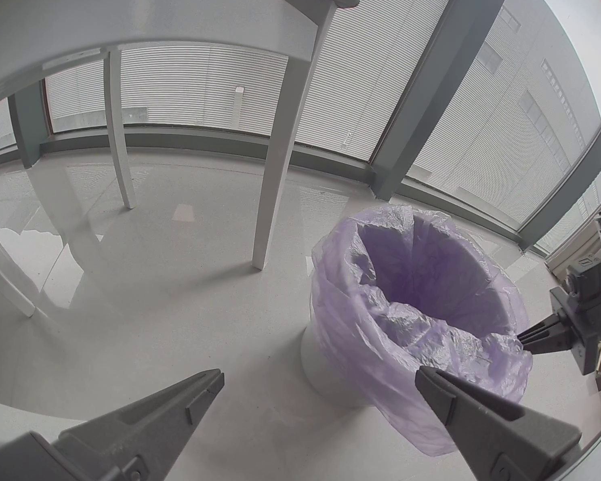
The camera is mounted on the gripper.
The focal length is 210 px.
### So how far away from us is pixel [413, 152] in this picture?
61.5 cm

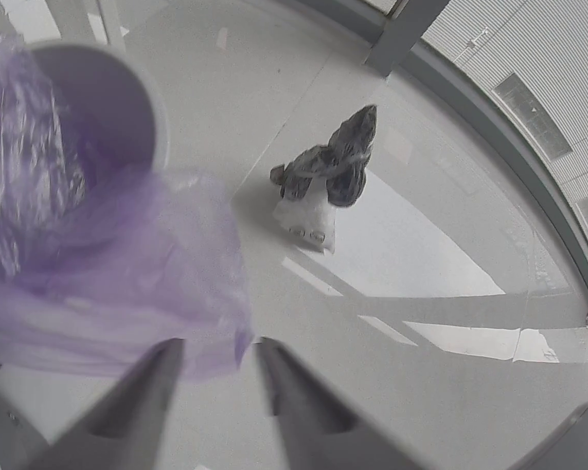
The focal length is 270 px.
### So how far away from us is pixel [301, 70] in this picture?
49.9 cm

